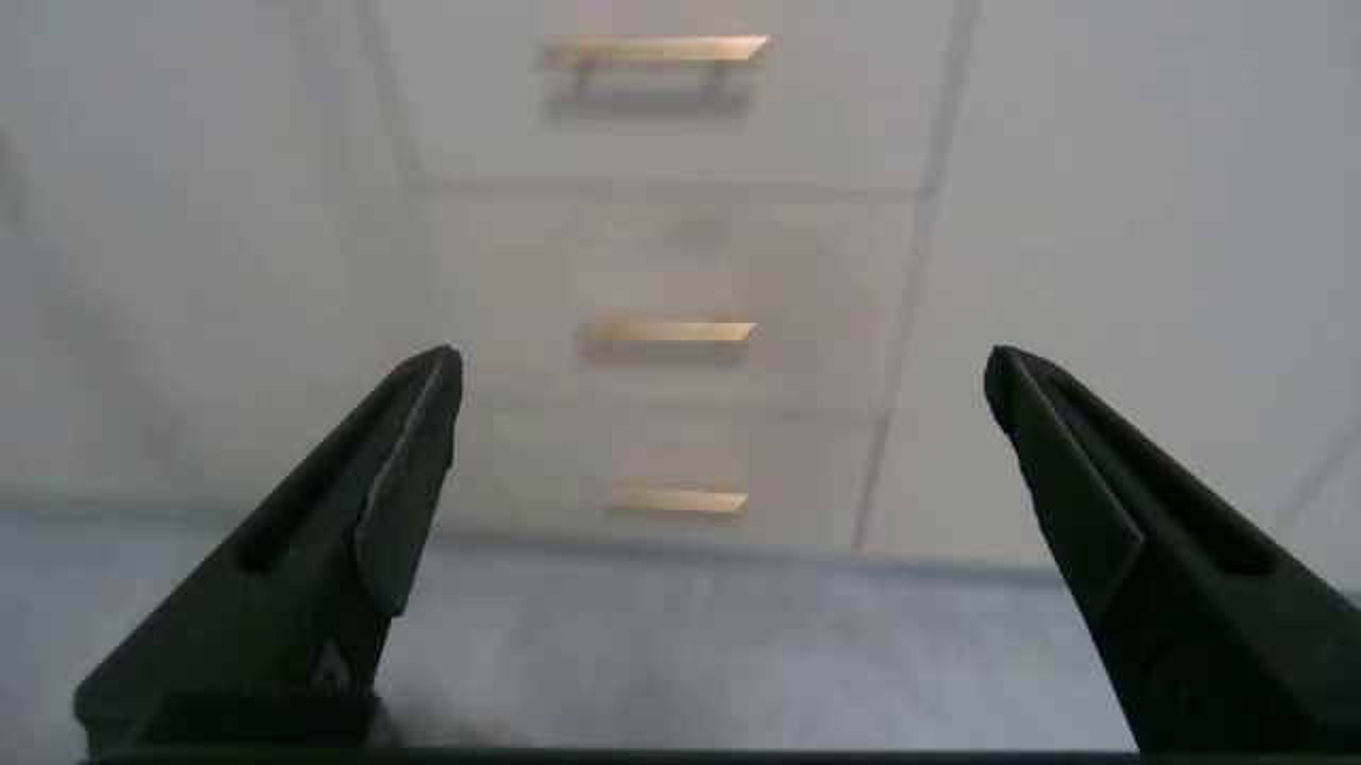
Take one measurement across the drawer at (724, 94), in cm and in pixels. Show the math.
Actual size: about 38.1 cm
Edge pixels: (398, 94), (934, 94)
Size in the image = 934 - 398 = 536 px
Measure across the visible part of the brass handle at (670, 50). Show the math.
Actual size: about 14.7 cm
Edge pixels: (543, 52), (760, 49)
Size in the image = sqrt((760 - 543)^2 + (52 - 49)^2) = 217 px
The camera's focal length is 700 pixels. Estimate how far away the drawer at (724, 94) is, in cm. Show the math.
Distance from the camera = focal length * actual size / size in the image = 700 * 38.1 / 536 = 49.8 cm
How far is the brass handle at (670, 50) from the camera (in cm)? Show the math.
Distance from the camera = focal length * actual size / size in the image = 700 * 14.7 / 217 = 47.4 cm
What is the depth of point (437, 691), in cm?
80.8
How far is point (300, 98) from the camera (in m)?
0.52
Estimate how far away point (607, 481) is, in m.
0.81
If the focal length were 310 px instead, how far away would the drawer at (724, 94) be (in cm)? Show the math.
Distance from the camera = focal length * actual size / size in the image = 310 * 38.1 / 536 = 22.0 cm
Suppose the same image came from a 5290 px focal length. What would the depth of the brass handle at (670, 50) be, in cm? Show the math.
Distance from the camera = focal length * actual size / size in the image = 5290 * 14.7 / 217 = 358.4 cm
